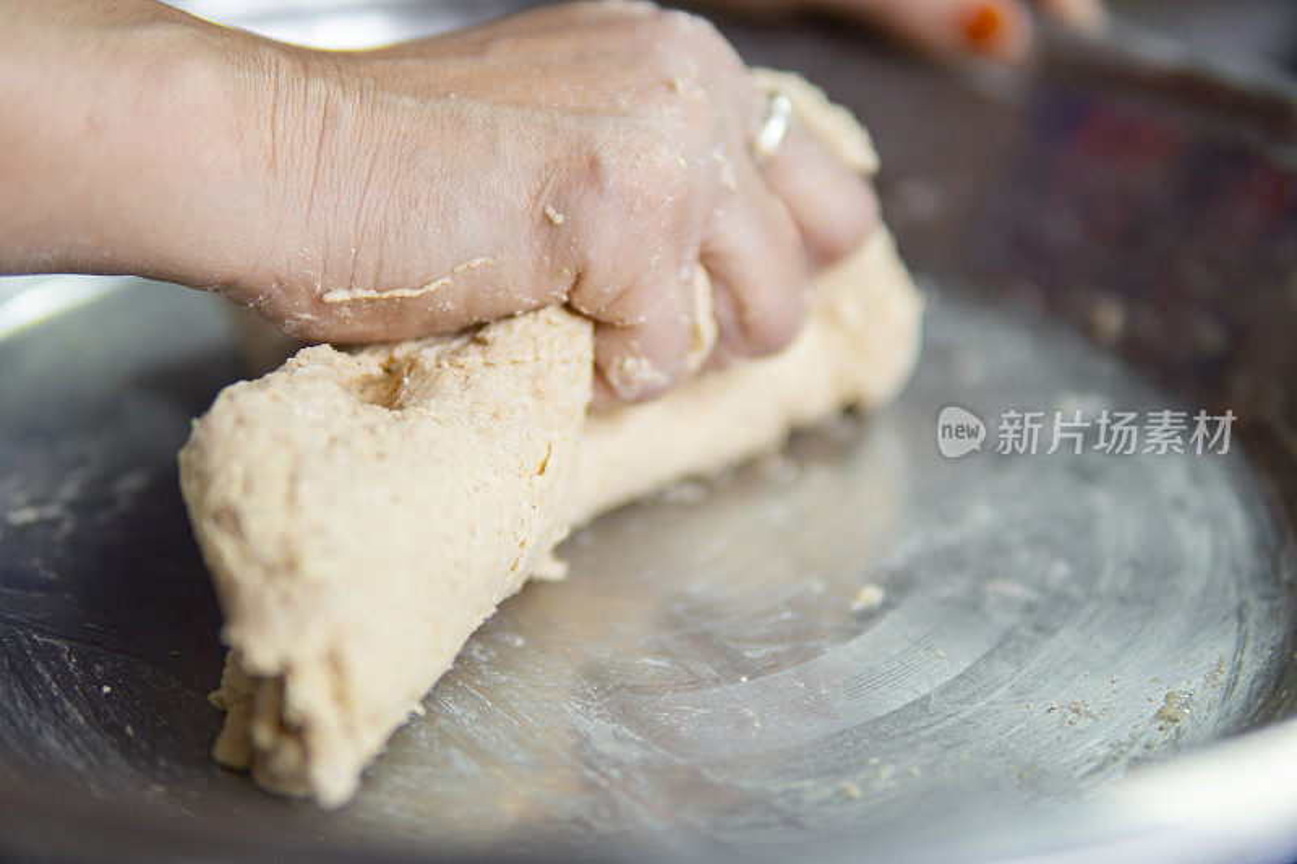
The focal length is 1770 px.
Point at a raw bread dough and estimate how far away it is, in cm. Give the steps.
Position in the image: (466, 488)
Opposite edges: (226, 631), (894, 248)
Span in the image = sqrt((894 - 226)**2 + (631 - 248)**2) = 770 px
True span ~ 19.0 cm
Depth = focal length * true span / span in the image = 1770 * 19.0 / 770 = 43.7 cm
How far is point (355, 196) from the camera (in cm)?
46.0
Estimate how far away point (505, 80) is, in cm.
48.8
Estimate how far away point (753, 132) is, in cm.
52.4
